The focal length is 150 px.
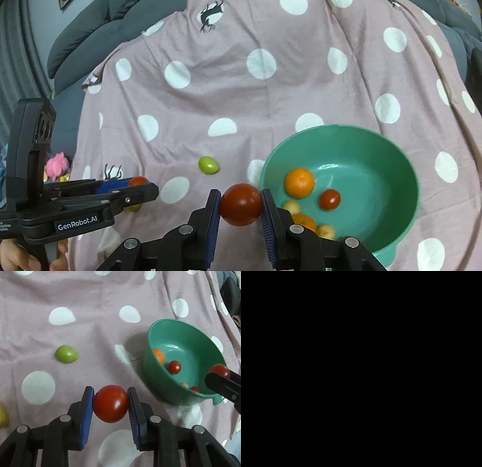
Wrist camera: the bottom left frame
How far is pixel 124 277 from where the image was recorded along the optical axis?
37.3 cm

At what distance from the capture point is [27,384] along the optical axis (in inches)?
9.17

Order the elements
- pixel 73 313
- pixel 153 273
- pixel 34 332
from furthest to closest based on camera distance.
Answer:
pixel 153 273 > pixel 73 313 > pixel 34 332

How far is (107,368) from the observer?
279mm

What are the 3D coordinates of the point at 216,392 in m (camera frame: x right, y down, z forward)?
(0.097, 0.026, 0.123)

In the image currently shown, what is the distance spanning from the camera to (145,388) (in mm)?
244

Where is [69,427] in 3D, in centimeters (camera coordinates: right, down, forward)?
(-2.8, 3.3, 7.4)

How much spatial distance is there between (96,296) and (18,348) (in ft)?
0.790

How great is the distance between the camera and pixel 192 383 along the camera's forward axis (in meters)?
0.319

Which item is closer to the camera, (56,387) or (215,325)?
(56,387)

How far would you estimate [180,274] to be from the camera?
0.416 m

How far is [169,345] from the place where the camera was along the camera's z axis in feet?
1.183

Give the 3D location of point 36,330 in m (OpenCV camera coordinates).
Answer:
(-0.179, -0.078, 0.263)

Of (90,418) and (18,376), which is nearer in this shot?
(90,418)

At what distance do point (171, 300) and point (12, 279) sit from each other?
483mm

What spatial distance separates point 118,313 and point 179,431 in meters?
0.391

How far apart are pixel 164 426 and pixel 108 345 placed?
23.4 centimetres

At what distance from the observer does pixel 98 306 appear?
1.226 feet

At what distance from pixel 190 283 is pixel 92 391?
0.539 m

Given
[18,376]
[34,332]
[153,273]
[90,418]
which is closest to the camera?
[90,418]

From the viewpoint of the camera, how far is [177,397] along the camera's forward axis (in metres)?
0.237

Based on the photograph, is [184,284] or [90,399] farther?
[184,284]

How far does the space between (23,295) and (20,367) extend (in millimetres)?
164
